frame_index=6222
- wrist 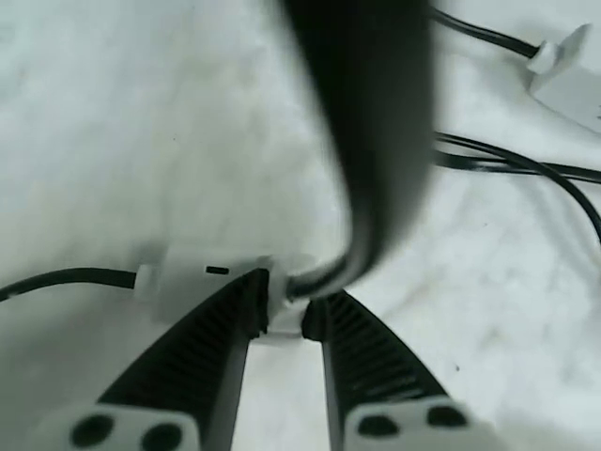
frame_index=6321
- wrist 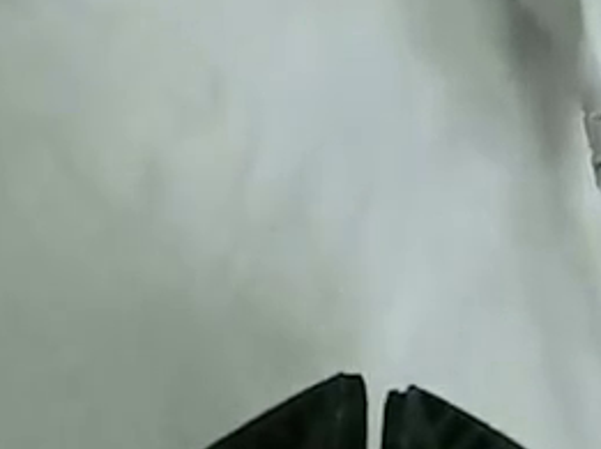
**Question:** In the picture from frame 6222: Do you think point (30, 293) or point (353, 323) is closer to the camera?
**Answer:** The nearer one is point (353, 323).

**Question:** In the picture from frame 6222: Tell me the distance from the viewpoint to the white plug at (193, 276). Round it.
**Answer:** I'd estimate 14 cm.

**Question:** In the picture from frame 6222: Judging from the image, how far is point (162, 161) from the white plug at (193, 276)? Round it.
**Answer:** Somewhere around 4 cm.

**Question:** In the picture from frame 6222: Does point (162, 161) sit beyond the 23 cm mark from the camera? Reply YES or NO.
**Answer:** NO

